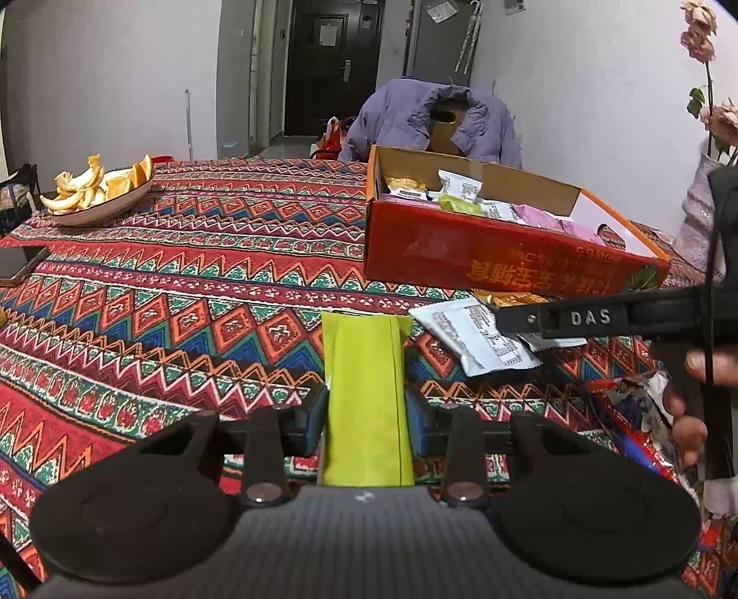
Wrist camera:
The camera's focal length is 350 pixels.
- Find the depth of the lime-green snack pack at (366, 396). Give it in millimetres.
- The distance between the camera and the lime-green snack pack at (366, 396) comes out to 141 millimetres.
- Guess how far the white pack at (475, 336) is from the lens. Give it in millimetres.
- The white pack at (475, 336) has a depth from the camera of 224 millimetres.
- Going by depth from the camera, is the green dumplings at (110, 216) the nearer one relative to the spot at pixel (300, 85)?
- This photo doesn't show any green dumplings.
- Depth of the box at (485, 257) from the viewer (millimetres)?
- The range from the camera to the box at (485, 257) is 267 millimetres.
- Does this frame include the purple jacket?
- Yes
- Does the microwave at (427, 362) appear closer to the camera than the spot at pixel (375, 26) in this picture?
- I can't spot any microwave.
